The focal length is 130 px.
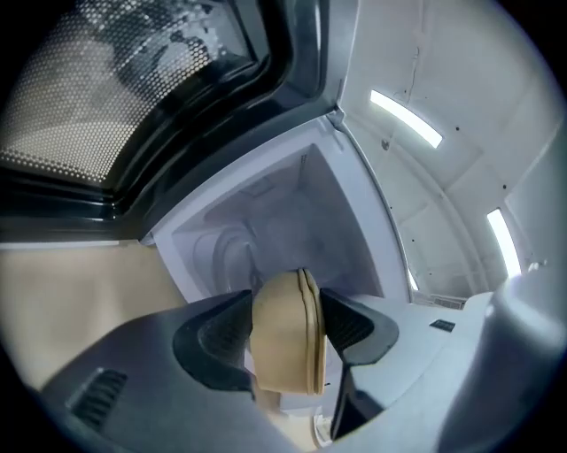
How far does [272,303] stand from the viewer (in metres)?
0.090

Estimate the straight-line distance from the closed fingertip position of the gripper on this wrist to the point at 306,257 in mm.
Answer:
290

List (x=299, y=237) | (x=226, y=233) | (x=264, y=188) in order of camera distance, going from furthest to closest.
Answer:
(x=299, y=237)
(x=264, y=188)
(x=226, y=233)

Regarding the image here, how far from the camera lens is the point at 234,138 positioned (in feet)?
0.247

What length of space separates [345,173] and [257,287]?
235 mm

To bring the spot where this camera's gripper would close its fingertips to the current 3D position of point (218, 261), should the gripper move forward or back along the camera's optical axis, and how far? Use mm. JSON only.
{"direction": "forward", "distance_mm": 67}

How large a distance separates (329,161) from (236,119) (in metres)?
0.077

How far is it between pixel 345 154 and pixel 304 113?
48mm

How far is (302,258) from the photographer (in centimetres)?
39.1

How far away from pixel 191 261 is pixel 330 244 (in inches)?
13.37

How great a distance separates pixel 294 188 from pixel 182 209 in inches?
10.35

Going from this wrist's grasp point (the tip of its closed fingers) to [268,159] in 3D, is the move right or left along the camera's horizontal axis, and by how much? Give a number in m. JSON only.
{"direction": "left", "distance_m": 0.021}

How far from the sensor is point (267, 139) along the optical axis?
0.091m

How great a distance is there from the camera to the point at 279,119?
0.076m

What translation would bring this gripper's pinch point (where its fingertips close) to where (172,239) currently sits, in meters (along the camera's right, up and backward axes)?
(-0.133, 0.038, -0.013)

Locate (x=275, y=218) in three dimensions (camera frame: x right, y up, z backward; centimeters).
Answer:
(-2.8, 2.2, -38.5)

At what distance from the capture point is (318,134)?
0.100m

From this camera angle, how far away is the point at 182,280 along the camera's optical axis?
12.5 centimetres

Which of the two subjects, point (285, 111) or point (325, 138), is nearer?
point (285, 111)

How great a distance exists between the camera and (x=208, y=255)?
0.544ft

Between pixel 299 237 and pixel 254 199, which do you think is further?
pixel 299 237

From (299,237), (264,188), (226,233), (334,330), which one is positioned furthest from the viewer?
(299,237)

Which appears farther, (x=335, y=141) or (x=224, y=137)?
(x=335, y=141)

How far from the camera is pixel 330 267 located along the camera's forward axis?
38.0cm

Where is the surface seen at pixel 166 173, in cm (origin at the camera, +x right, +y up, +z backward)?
(-8.0, 3.5, -6.9)

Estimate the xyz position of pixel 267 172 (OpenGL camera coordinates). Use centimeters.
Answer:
(-1.5, 5.0, -11.8)

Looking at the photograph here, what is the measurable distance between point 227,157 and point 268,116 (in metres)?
0.042
